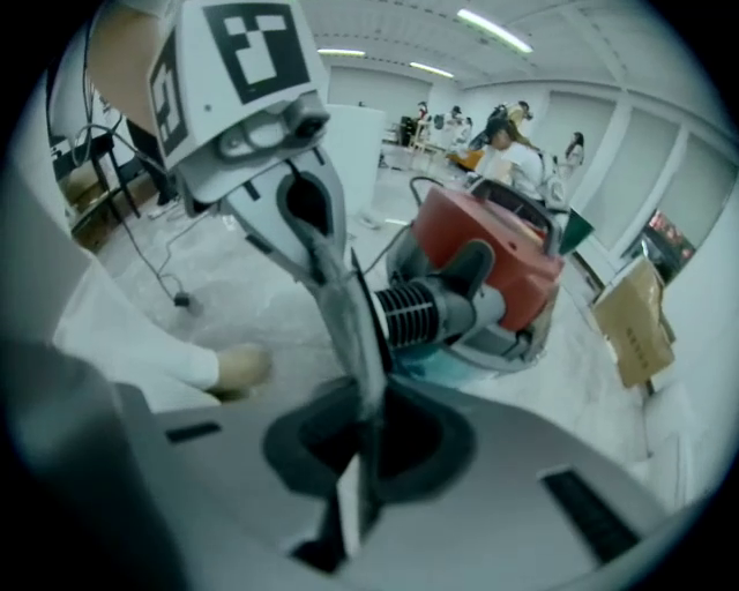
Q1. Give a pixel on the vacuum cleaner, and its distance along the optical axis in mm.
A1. (490,248), 105 mm

